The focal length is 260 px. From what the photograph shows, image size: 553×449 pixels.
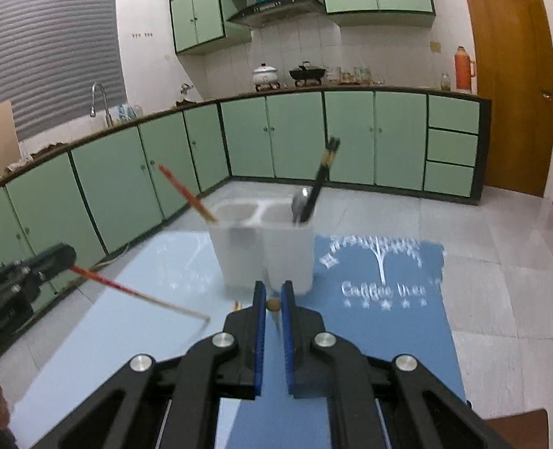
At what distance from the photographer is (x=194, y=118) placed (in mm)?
1887

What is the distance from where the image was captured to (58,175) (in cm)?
103.9

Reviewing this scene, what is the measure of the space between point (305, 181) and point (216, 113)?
38.39 inches

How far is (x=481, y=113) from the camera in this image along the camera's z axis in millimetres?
1204

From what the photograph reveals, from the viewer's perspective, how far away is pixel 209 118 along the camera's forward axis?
80.69 inches

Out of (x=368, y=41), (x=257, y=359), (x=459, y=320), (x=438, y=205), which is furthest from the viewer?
(x=368, y=41)

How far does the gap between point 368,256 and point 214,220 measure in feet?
0.873

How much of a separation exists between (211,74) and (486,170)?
9.775ft

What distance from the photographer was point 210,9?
1.718 m

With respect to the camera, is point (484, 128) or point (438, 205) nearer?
point (484, 128)

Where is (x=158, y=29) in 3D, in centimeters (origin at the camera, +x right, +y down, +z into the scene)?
(-113.9, -190.9, 184.5)

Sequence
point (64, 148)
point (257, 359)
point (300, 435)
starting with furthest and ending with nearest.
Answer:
point (64, 148)
point (300, 435)
point (257, 359)

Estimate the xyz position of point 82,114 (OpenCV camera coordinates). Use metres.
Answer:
(-1.487, -0.854, 1.485)

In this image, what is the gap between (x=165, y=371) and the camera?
6.8 cm

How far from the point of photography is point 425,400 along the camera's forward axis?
52 mm

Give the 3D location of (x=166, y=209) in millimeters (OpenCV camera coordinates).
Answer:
(-779, -106, 1761)

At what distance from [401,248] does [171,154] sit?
1710 millimetres

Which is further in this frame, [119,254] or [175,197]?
[175,197]

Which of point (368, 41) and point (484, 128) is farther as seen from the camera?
point (368, 41)

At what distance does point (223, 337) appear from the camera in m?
0.079

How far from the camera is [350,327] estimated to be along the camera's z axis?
31.7cm

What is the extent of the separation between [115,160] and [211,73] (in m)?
1.788

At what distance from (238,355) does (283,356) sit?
249 millimetres
